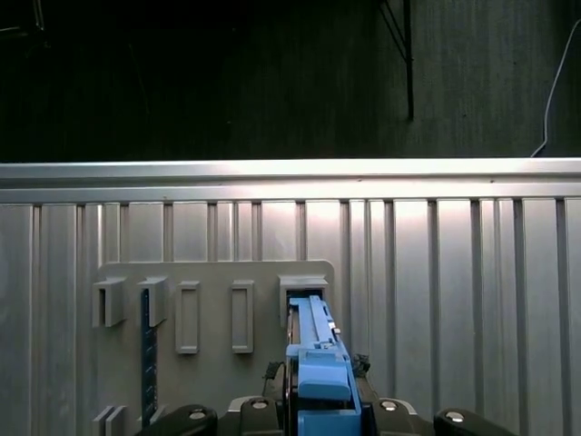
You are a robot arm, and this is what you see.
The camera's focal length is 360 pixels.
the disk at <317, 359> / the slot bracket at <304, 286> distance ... 14.2 cm
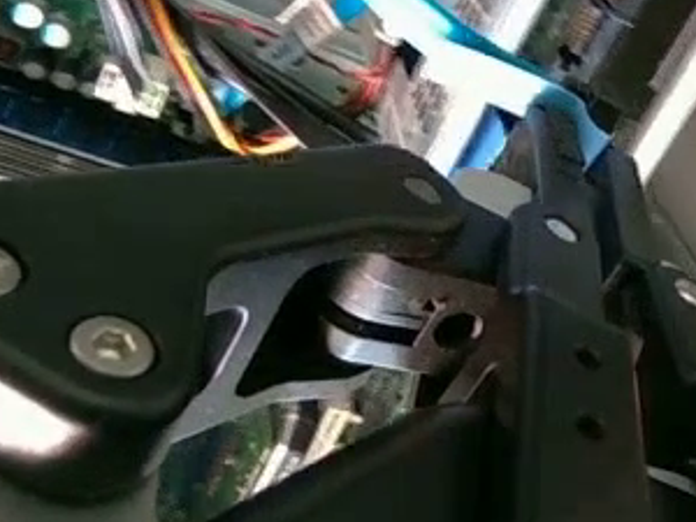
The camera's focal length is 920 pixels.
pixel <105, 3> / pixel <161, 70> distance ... 2.7 cm
